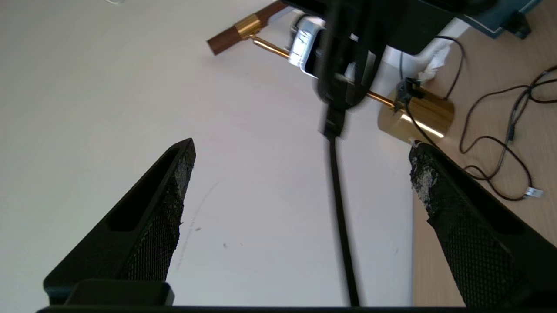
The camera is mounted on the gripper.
Point 536,25 has a depth from the camera of 47.7 centimetres.
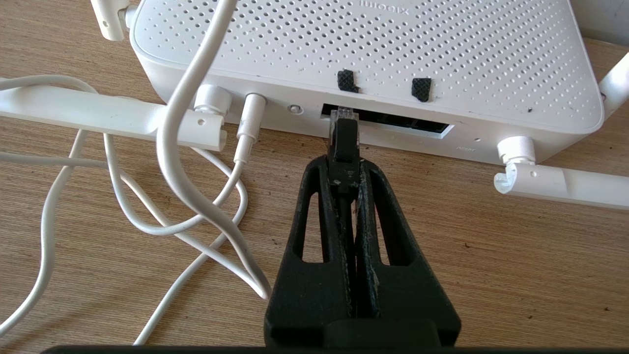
The white router @ 363,54 has a depth from the camera of 12.4 centimetres.
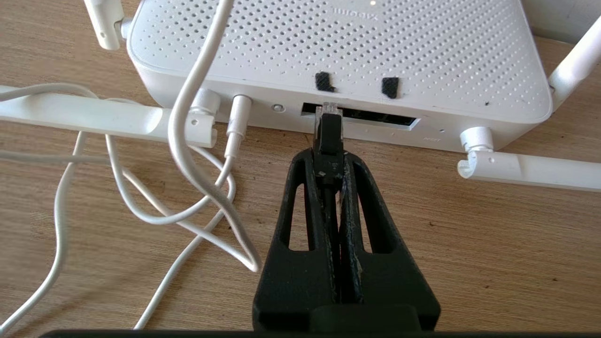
Point 218,126 has a depth from the camera of 15.8 centimetres.
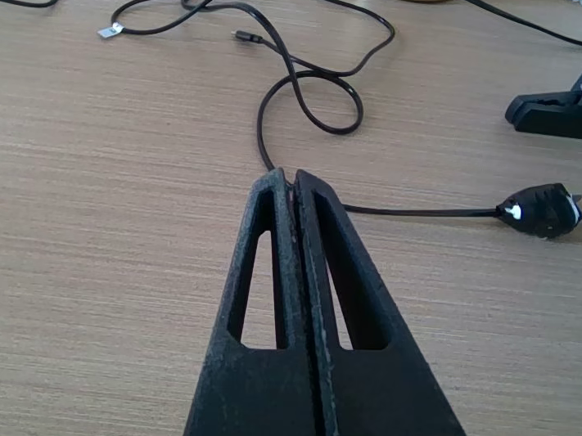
Point 38,127 has a depth from the camera of 31.8 centimetres.
